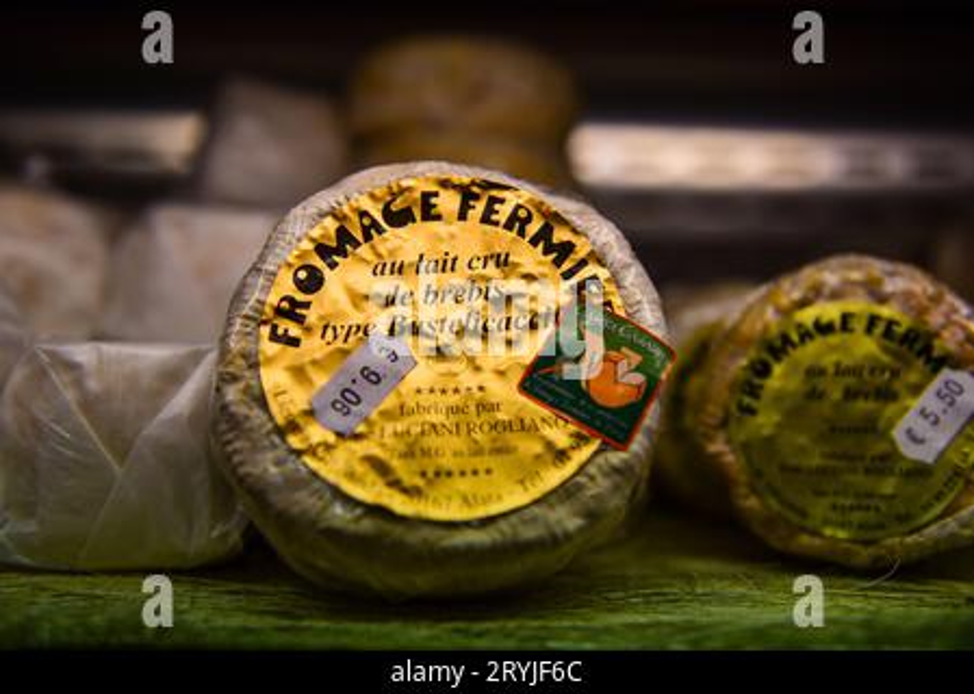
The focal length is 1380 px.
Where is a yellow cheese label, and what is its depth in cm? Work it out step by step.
Pixel: (447, 337)
Opposite edges: (400, 510), (456, 176)
Apparent size = √((456 - 400)² + (510 - 176)²) = 339 px
Physical size ≈ 7.9 cm
Distance from the camera = focal length × physical size / apparent size = 1380 × 7.9 / 339 = 32.2 cm
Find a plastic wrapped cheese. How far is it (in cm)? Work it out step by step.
Pixel: (417, 402)
Opposite edges: (417, 593), (426, 163)
Apparent size = √((426 - 417)² + (593 - 163)²) = 430 px
Physical size ≈ 9.8 cm
Distance from the camera = focal length × physical size / apparent size = 1380 × 9.8 / 430 = 31.5 cm
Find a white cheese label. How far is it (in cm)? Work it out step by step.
Pixel: (363, 382)
Opposite edges: (322, 423), (404, 341)
Apparent size = √((404 - 322)² + (423 - 341)²) = 116 px
Physical size ≈ 2.7 cm
Distance from the camera = focal length × physical size / apparent size = 1380 × 2.7 / 116 = 32.1 cm
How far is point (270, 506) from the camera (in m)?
0.304
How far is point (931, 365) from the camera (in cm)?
34.4
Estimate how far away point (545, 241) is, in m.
0.331
